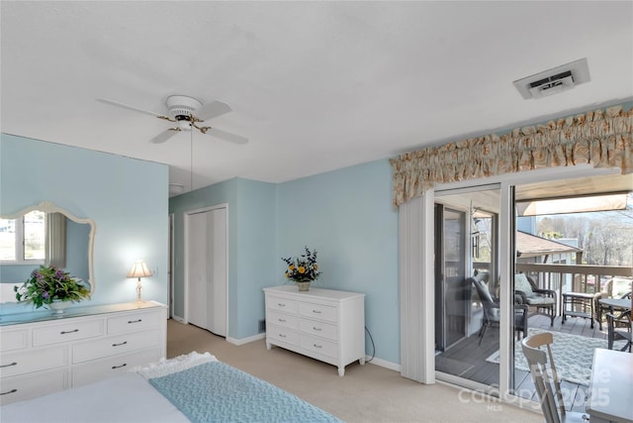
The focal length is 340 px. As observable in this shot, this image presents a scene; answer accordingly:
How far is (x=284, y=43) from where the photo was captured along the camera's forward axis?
64.7 inches

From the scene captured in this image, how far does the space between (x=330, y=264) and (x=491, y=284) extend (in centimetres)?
191

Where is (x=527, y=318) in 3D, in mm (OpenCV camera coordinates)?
(1840, 931, 2973)

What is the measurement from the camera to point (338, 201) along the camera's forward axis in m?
4.35

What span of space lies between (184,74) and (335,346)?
296cm

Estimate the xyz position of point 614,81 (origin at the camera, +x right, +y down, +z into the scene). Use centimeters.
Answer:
(178, -78, 204)

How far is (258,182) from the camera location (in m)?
5.05

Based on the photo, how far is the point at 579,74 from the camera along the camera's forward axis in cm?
194

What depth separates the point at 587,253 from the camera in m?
2.75

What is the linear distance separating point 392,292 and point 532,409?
60.0 inches

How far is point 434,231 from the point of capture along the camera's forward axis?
3.53m

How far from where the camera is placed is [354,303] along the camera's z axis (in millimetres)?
3791

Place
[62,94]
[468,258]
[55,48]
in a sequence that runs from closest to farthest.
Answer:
[55,48], [62,94], [468,258]

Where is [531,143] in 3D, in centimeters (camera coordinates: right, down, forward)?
(167, -53, 265)

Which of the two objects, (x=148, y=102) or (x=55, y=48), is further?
(x=148, y=102)

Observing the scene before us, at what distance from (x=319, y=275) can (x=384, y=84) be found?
9.84 feet

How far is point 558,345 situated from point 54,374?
4195 millimetres

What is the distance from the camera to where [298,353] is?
13.7 feet

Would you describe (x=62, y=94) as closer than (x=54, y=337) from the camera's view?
Yes

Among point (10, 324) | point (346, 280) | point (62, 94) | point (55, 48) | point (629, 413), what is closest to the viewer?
point (629, 413)

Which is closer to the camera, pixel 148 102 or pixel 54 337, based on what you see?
pixel 148 102

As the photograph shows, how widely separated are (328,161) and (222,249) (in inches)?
87.5

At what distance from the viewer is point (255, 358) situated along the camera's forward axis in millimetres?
4145
